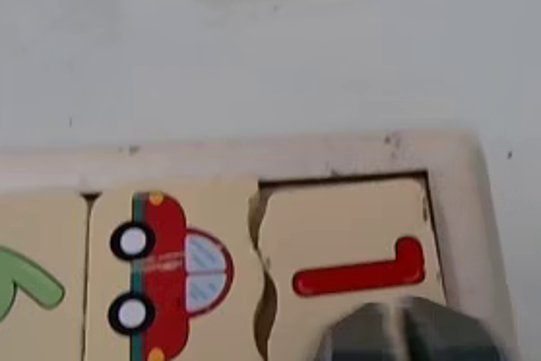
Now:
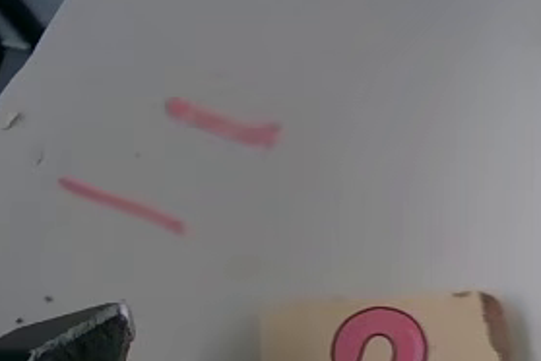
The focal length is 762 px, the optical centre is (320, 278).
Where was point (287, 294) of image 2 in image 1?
out of view
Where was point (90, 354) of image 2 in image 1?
on the gripper
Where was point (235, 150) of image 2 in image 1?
out of view
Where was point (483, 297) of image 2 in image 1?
out of view
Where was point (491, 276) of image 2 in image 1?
out of view
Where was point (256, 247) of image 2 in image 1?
out of view
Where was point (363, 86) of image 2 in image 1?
out of view
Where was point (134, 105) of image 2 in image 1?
out of view
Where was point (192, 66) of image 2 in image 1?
out of view
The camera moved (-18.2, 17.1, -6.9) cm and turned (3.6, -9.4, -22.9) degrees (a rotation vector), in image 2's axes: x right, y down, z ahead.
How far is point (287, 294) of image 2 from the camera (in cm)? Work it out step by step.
Match in image 1: out of view, so can't triangulate
Estimated depth ≈ 11.6 cm
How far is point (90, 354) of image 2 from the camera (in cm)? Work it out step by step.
Match in image 1: it moves with the camera, so can't triangulate
Estimated depth ≈ 8.8 cm
